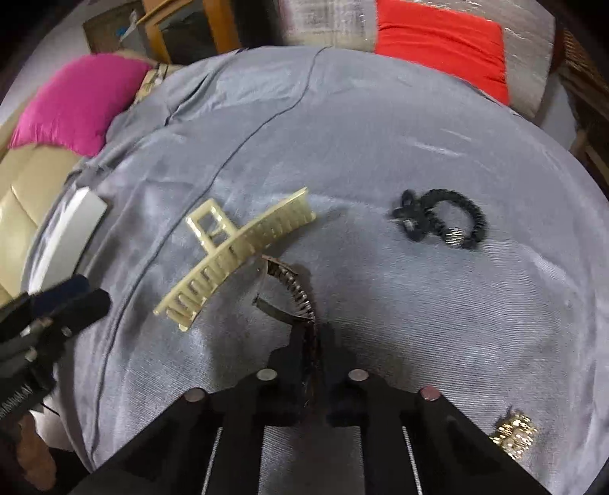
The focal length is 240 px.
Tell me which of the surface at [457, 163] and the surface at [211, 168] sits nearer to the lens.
It's the surface at [457, 163].
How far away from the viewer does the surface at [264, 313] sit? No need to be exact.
It's 136mm away.
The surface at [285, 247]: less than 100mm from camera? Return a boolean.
false
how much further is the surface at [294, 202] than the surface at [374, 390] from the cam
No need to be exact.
Depth difference is 88mm.
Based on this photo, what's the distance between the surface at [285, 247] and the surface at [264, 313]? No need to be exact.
Just about 48mm.
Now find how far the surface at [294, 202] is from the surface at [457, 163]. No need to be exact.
175mm or so.
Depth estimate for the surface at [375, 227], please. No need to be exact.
Somewhere near 159mm.
